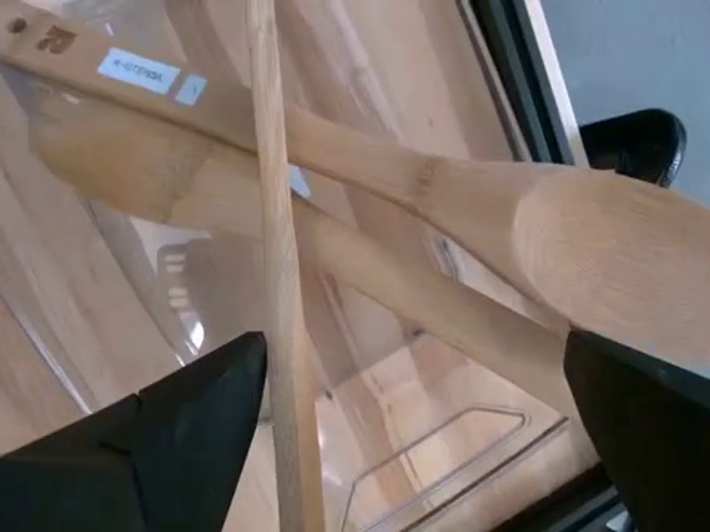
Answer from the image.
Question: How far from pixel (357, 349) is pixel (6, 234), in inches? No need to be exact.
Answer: 6 in

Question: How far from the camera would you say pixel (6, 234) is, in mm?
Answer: 211 mm

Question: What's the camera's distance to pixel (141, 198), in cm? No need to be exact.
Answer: 19 cm

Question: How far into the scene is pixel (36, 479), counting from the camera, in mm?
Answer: 44 mm

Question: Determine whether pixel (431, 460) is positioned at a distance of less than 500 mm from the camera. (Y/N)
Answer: Y

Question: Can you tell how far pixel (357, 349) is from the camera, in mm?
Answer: 249 mm

